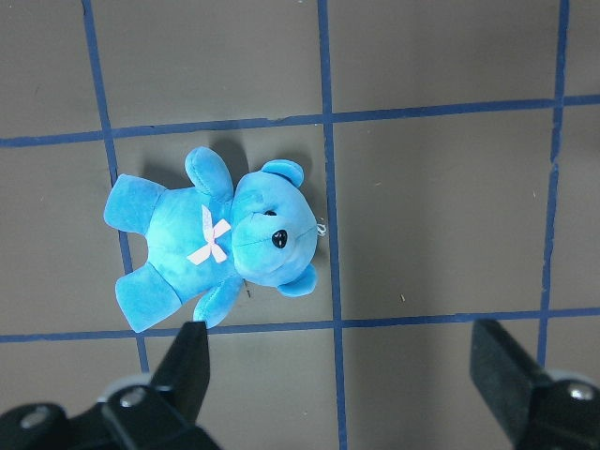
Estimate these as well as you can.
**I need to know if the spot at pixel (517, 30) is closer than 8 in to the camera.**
no

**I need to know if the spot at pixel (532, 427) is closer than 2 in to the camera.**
no

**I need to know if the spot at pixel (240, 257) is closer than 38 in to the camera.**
yes

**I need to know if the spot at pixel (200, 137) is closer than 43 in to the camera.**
yes

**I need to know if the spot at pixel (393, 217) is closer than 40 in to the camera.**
yes

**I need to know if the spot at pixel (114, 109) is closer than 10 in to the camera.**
no

